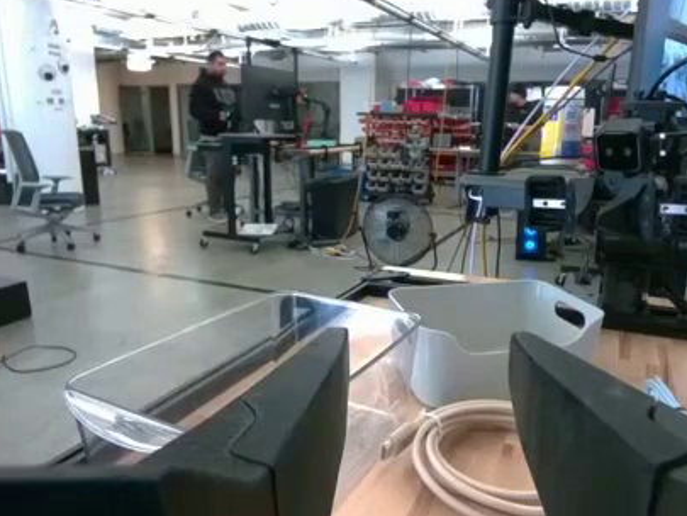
### Report the depth value at the cream coil seen at (477, 455). [meters] Format: JSON
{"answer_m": 0.42}

### depth from camera for the surface at (458, 301)
[meters] Format: JSON
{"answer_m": 0.61}

### In three-dimensional space, how far apart are the surface at (195, 245) and the cream coil seen at (477, 455) (meters)? Format: JSON
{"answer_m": 3.89}

### Please determine how far apart the surface at (458, 301) and the surface at (411, 60) are. [meters] Format: JSON
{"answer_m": 4.80}

### Depth of the surface at (411, 60) from the viewer (meters)? Format: JSON
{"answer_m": 5.00}

### Between the surface at (645, 352) and the surface at (109, 304), how far is it (meters)? Format: JSON
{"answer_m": 2.94}

